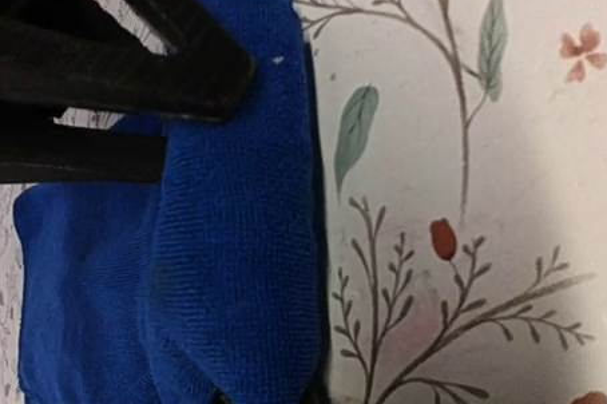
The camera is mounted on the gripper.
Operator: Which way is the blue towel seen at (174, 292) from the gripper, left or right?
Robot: left
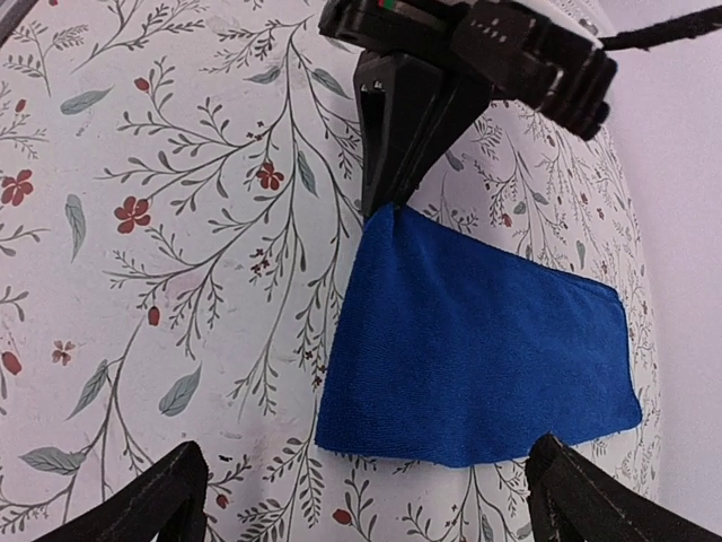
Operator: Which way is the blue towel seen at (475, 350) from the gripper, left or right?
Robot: right
